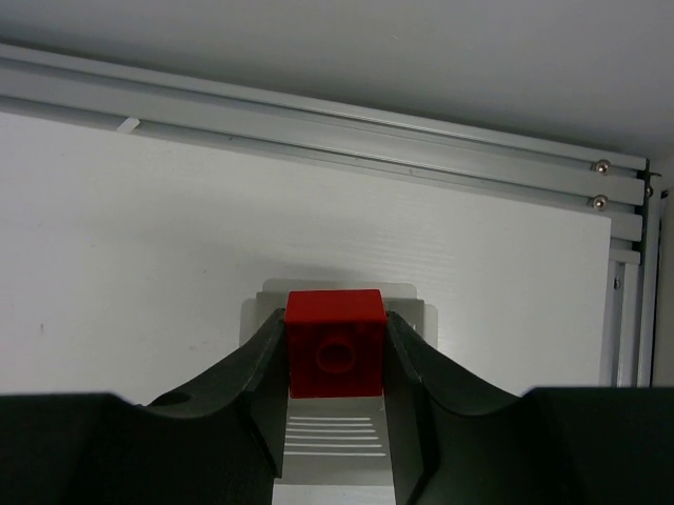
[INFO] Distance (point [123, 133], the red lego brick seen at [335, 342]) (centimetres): 26.0
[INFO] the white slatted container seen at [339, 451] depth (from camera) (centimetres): 18.7
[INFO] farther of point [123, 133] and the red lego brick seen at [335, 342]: point [123, 133]
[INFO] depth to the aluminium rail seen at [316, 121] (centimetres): 30.6
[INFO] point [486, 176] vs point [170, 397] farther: point [486, 176]
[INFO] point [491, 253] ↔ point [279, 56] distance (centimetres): 20.2
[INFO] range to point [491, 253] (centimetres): 29.9
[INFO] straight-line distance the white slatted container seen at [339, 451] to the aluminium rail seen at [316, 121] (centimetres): 22.4
